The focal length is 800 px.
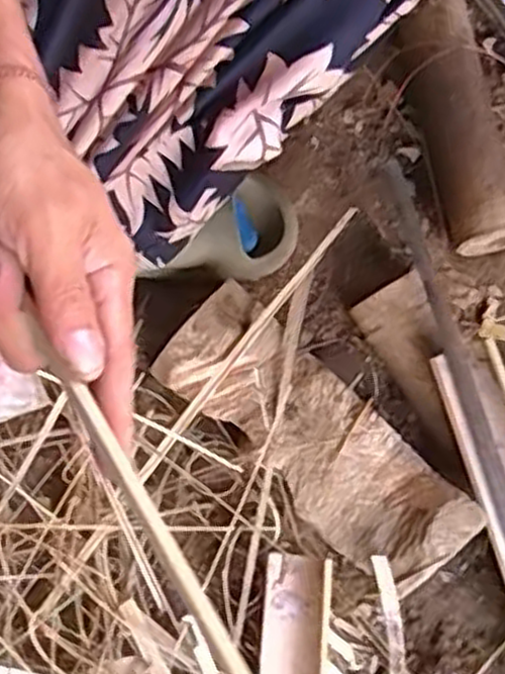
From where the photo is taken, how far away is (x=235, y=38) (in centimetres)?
39.9

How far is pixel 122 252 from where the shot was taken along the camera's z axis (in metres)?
0.324

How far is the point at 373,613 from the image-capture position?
70.3cm

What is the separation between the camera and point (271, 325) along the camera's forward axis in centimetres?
69.0

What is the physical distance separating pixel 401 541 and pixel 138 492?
0.411m

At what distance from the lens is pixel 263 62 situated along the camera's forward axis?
0.406 m

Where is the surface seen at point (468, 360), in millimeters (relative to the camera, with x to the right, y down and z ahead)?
(178, 19, 673)

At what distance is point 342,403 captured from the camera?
678mm

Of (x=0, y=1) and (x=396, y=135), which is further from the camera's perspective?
(x=396, y=135)

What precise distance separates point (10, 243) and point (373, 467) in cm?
44.8

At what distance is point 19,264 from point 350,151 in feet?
1.763

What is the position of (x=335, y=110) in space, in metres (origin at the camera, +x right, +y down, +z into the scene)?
(0.081, -0.221, 0.789)

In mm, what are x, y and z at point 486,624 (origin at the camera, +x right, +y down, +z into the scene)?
(204, 253, 713)

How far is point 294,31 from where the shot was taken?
15.57 inches

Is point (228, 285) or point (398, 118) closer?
point (228, 285)

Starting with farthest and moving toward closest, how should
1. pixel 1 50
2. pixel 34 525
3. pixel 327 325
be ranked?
pixel 327 325 > pixel 34 525 > pixel 1 50

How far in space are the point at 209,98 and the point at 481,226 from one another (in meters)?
0.376

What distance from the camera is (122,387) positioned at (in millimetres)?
312

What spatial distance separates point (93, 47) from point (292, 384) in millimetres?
350

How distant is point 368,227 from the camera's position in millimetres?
767

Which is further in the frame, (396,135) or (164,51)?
(396,135)

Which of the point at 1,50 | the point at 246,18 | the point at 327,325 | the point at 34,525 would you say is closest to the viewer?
the point at 1,50

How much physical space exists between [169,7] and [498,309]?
1.555 ft
